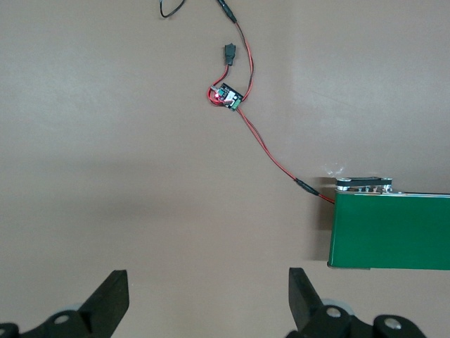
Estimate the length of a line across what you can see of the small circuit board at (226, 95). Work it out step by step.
Physical size ≈ 5.1 cm
Endpoints: (217, 89), (238, 104)
Apparent size = √((238 - 217)² + (104 - 89)²) = 26 px
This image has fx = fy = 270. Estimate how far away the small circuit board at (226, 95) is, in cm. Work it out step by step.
Depth = focal length × physical size / apparent size = 270 × 5.1 / 26 = 53.0 cm
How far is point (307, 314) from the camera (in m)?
0.12
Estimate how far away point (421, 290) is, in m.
0.62
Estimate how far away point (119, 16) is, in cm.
52.1
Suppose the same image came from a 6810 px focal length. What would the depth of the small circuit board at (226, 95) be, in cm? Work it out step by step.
Depth = focal length × physical size / apparent size = 6810 × 5.1 / 26 = 1335.8 cm
